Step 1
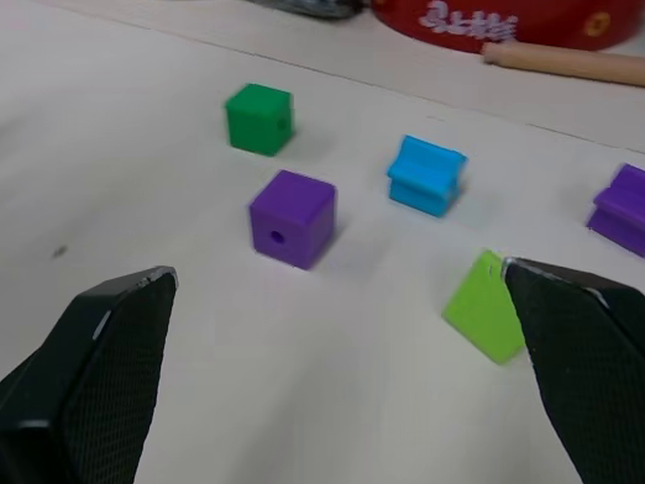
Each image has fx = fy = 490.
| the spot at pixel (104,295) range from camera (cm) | 7.3 |
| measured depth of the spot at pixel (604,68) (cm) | 35.5 |
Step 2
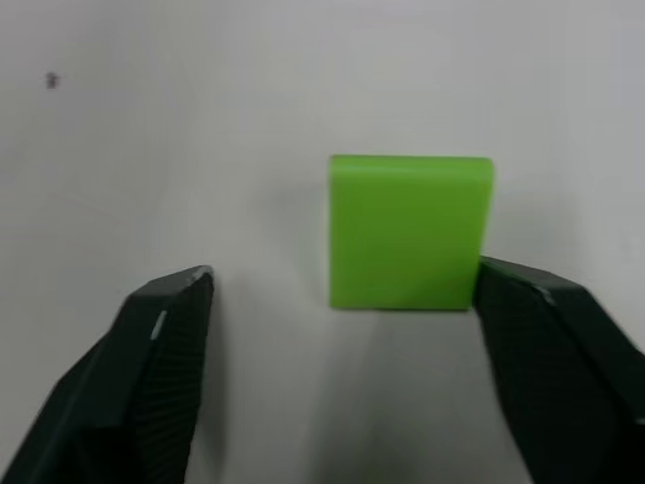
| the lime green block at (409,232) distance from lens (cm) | 9.2 |
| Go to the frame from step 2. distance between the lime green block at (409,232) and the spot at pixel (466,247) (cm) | 1.2 |
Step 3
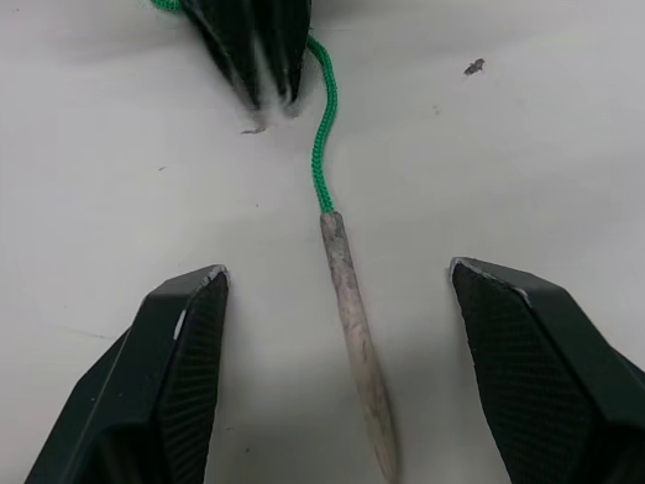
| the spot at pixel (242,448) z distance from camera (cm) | 8.5 |
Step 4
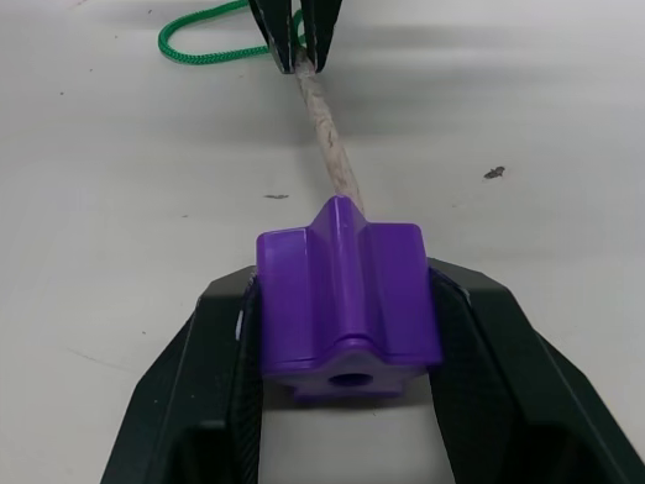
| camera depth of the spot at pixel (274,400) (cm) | 9.2 |
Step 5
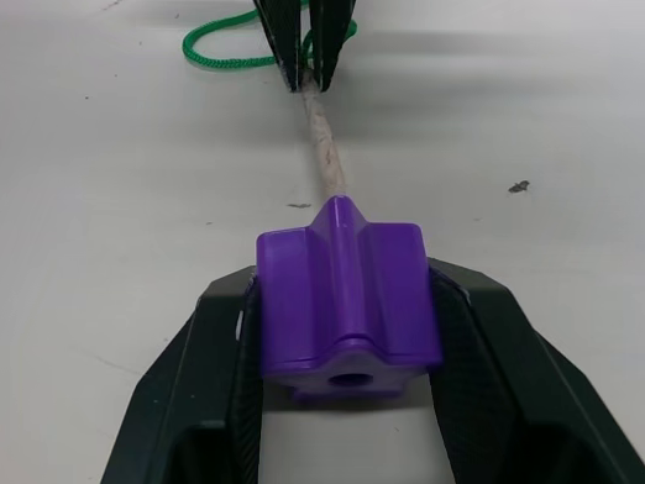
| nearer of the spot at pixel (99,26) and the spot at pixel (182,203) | spot at pixel (182,203) |
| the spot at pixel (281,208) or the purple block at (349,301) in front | purple block at (349,301) |
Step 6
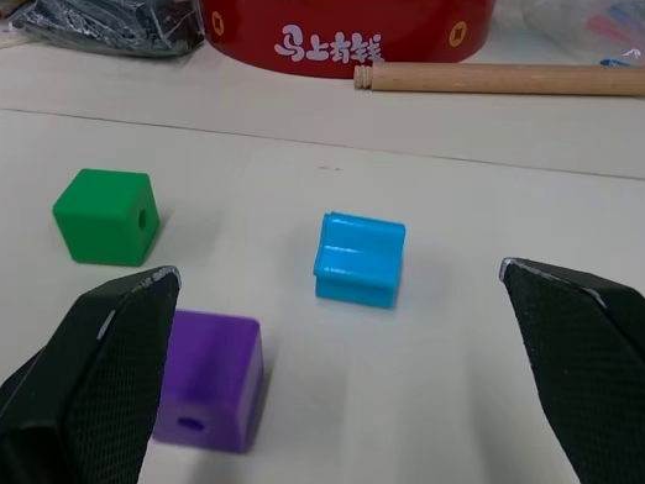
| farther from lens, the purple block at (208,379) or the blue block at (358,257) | blue block |
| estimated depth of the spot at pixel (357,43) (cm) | 32.5 |
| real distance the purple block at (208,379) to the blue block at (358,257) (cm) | 7.4 |
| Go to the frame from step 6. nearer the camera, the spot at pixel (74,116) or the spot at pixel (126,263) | spot at pixel (126,263) |
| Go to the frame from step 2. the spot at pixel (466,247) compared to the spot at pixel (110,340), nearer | spot at pixel (110,340) |
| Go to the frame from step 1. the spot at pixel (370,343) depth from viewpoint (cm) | 18.8 |
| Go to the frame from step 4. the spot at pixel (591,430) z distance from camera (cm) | 6.0 |
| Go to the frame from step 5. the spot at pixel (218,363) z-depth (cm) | 6.3 |
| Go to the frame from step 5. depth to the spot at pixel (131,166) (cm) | 12.1 |
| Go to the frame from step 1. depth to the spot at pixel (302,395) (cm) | 17.0 |
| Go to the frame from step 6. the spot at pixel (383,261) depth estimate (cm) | 17.8 |
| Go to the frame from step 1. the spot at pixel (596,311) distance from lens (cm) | 7.4 |
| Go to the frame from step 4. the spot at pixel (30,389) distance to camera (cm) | 8.8 |
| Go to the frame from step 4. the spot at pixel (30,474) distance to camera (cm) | 8.0 |
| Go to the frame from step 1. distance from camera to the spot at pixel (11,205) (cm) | 24.5 |
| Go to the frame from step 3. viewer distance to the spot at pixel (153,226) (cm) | 10.0 |
